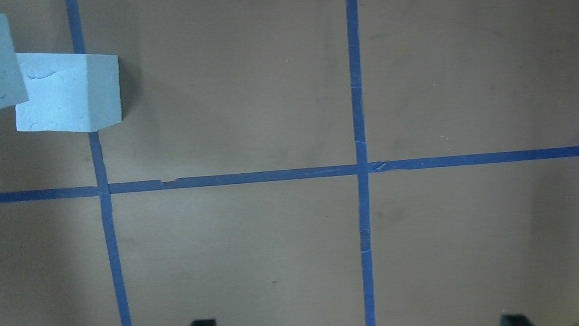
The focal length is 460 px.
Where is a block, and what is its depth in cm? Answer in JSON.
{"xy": [74, 89], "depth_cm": 35.6}
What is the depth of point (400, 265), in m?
0.459
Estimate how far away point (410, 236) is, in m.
0.453
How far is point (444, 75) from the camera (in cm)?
42.0
